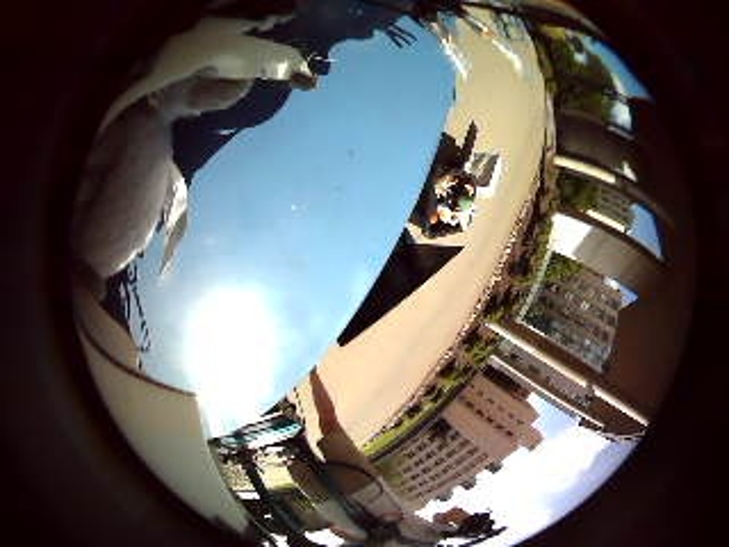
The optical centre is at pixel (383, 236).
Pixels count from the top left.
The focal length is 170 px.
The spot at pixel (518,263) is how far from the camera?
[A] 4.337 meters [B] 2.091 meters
[A]
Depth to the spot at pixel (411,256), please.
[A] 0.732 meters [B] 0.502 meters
[B]
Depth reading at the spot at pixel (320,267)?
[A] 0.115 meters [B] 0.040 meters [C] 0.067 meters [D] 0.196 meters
[A]
